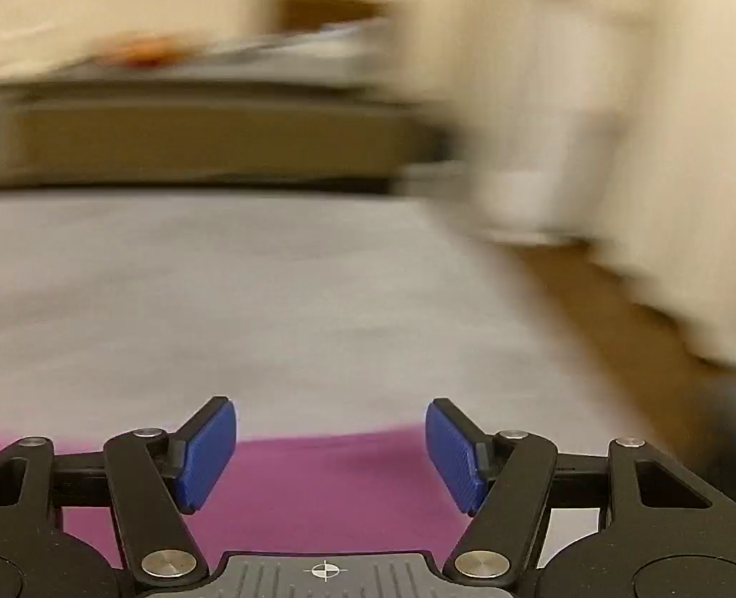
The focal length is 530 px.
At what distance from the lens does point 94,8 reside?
1292mm

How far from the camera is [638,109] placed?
1.54 meters

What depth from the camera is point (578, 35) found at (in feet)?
4.76

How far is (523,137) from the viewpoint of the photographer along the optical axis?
1623 millimetres

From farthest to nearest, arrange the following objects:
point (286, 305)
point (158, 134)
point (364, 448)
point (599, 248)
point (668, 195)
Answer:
point (599, 248) → point (668, 195) → point (158, 134) → point (286, 305) → point (364, 448)

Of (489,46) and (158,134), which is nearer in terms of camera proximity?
(158,134)

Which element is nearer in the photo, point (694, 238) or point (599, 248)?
point (694, 238)

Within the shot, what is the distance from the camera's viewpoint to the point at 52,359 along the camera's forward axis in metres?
0.31

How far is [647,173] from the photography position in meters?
1.56

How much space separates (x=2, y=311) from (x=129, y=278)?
0.11 metres

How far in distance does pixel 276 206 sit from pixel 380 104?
97.7cm

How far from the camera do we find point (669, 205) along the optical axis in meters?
1.51

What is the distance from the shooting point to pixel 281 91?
135.6 centimetres

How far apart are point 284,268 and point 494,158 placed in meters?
1.39

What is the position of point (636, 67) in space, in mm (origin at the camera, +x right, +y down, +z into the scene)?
(909, -766, 1501)

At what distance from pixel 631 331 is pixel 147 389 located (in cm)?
153.7

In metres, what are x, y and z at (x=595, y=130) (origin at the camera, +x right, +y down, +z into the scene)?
(0.790, -0.577, 1.658)

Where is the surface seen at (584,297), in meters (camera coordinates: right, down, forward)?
(0.702, -0.006, 1.626)

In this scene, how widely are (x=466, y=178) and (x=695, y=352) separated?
0.98 meters

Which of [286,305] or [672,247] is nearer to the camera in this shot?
[286,305]

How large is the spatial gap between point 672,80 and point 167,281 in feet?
5.42

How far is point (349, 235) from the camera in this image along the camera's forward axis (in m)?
0.55

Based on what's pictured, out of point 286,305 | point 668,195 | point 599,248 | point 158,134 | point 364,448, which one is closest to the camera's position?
point 364,448
